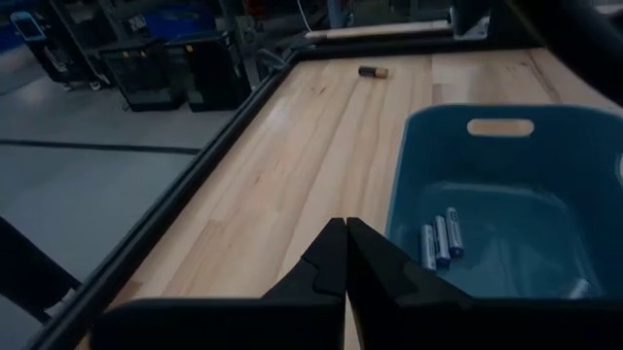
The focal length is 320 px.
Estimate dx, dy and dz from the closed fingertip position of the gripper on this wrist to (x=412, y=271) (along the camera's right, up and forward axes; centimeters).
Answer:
(1.1, -0.1, -4.3)

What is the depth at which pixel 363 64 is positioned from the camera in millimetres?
557

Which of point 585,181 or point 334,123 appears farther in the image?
point 334,123

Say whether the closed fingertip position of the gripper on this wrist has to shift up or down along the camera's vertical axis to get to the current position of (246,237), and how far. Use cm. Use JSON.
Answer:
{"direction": "down", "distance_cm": 3.6}

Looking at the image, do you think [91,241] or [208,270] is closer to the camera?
[208,270]

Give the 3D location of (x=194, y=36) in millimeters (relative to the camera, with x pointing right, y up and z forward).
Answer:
(-888, 1053, 2326)

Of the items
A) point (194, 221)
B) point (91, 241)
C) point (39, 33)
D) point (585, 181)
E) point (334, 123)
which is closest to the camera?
point (585, 181)

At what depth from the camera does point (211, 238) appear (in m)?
0.298

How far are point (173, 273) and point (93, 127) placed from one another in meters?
2.910

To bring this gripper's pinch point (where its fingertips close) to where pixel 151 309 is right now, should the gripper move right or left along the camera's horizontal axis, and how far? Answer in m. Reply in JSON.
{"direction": "left", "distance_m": 0.028}

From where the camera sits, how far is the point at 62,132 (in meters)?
2.614

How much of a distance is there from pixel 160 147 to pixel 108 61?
102.1cm

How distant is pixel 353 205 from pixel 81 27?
12.699 ft

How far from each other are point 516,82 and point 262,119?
1.172 ft

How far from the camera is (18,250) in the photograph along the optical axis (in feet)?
2.961

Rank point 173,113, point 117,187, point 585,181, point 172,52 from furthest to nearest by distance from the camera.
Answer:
point 173,113, point 172,52, point 117,187, point 585,181

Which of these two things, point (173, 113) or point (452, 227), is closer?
point (452, 227)

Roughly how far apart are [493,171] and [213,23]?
3.415 metres

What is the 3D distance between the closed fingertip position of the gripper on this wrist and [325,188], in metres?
0.218

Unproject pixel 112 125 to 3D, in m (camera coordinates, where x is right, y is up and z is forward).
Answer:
(-1.648, 0.427, 2.558)

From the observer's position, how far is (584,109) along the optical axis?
8.83 inches

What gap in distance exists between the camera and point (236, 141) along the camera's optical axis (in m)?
0.427

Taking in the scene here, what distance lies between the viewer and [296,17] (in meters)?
3.158

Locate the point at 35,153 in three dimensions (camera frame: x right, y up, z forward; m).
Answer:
(-2.149, 0.193, 2.407)

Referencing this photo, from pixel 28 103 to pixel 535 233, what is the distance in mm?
4515

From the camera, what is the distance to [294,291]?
0.193 feet

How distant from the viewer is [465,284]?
0.719 ft
